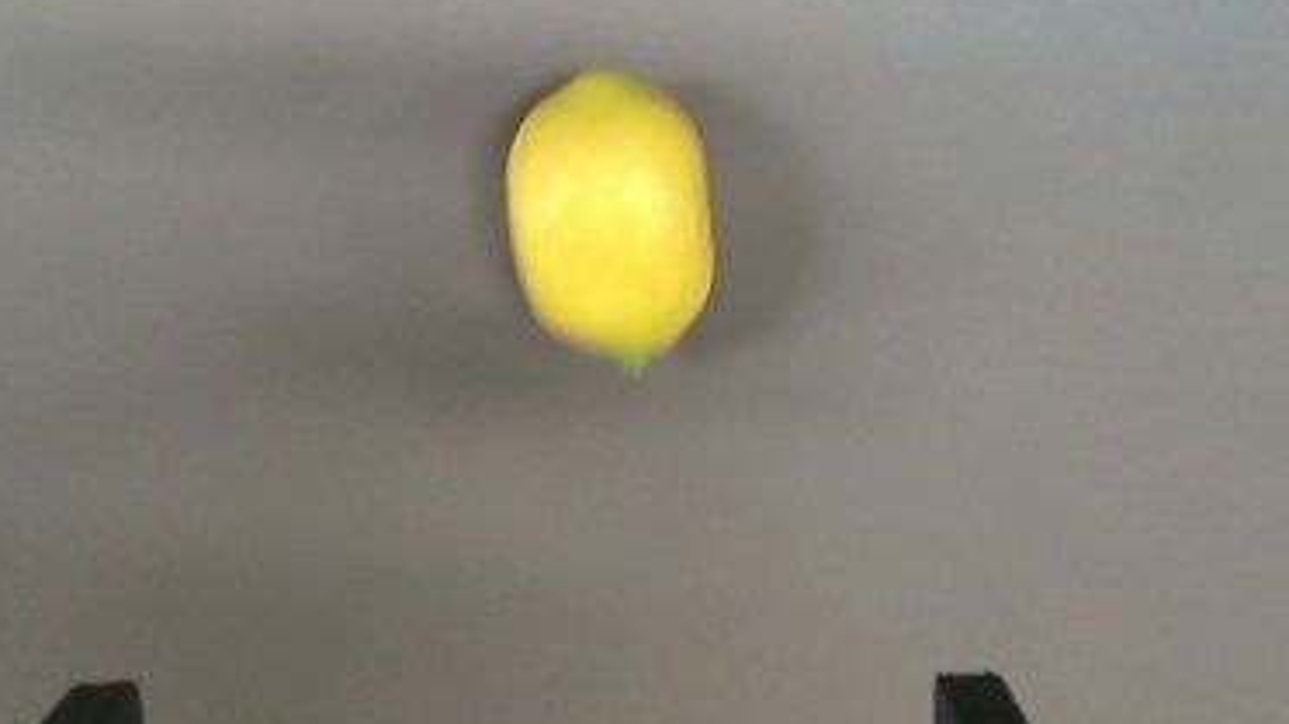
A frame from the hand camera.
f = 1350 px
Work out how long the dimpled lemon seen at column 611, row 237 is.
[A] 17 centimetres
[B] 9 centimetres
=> [B]
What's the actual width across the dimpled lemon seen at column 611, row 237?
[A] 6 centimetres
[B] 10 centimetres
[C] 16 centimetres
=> [A]
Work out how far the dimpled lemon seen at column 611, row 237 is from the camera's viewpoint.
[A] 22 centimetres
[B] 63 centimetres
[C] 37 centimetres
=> [C]
